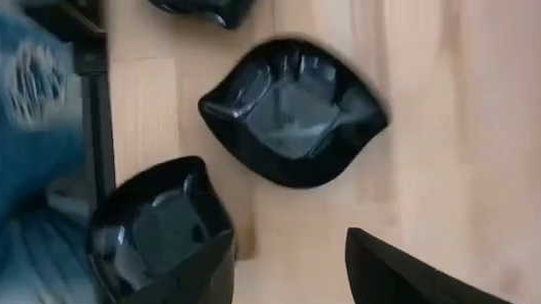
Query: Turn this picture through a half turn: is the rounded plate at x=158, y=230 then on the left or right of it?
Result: Right
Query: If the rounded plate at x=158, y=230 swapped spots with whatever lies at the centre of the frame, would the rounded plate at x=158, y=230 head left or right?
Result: Right
